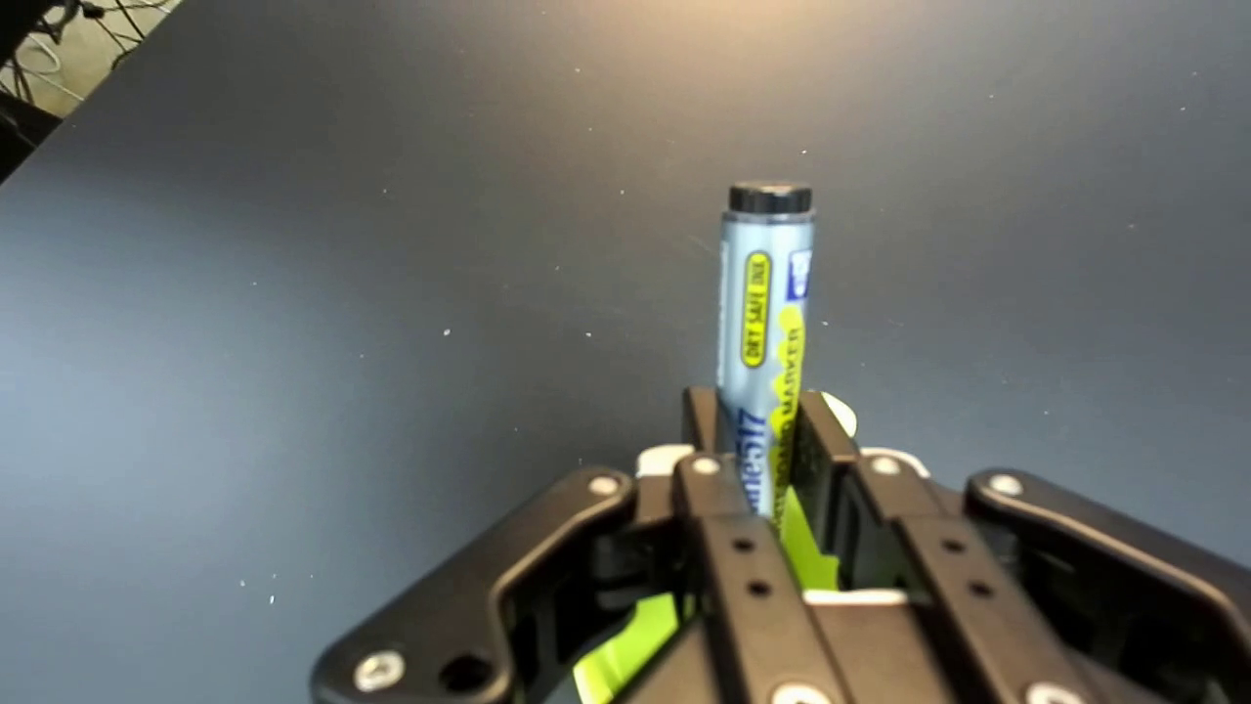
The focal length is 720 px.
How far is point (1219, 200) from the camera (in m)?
0.334
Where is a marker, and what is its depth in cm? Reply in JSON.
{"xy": [766, 221], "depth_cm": 15.0}
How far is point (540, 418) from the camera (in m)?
0.290
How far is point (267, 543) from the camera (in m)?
0.271
